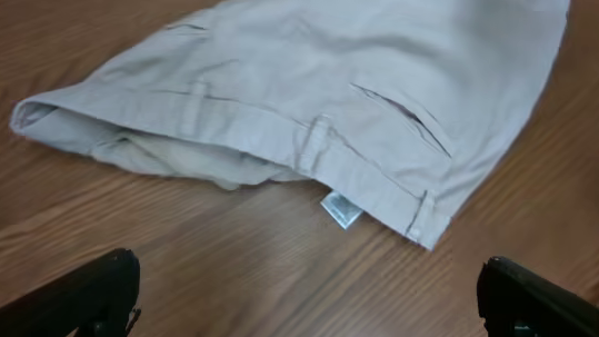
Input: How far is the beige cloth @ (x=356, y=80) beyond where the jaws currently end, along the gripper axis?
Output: 11.8 inches
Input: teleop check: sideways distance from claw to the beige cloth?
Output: Right: 1.8 inches
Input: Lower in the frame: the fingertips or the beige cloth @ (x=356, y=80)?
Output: The fingertips
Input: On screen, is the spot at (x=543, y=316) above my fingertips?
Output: No
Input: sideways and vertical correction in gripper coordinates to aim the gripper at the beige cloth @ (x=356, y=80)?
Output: Right: 1.8 inches, down: 1.5 inches
